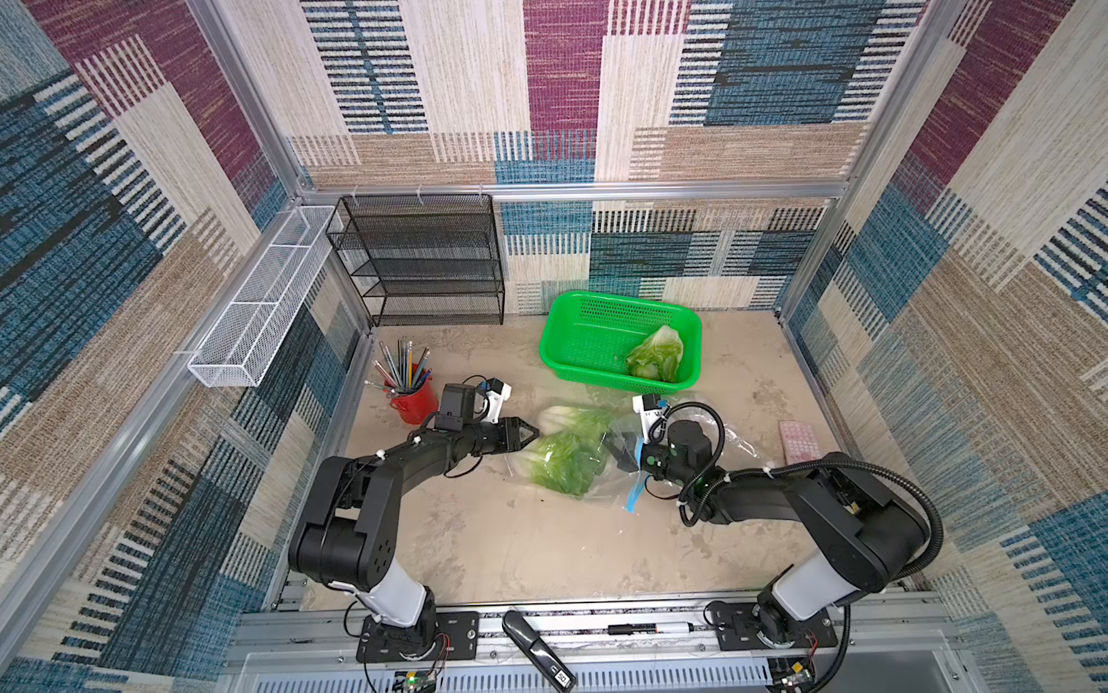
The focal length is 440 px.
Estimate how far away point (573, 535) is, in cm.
84.6
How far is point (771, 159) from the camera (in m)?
0.924
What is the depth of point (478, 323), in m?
1.227
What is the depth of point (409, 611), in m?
0.623
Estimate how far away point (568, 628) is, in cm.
77.2
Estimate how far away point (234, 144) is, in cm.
77.5
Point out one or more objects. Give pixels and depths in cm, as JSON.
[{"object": "black handheld device on rail", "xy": [514, 621], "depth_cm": 70.7}, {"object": "white wire mesh tray", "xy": [243, 344], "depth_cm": 72.1}, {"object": "black wire mesh shelf", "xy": [414, 259], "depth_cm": 110.8}]
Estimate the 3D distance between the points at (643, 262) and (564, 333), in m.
0.277
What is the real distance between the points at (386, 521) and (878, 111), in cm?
110.7
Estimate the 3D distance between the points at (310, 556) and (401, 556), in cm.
42.0
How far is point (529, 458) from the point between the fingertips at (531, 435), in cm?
6.6
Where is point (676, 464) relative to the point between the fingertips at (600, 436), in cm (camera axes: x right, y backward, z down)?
11.3, 14.5, 2.2
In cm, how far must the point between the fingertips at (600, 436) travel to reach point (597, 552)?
21.9
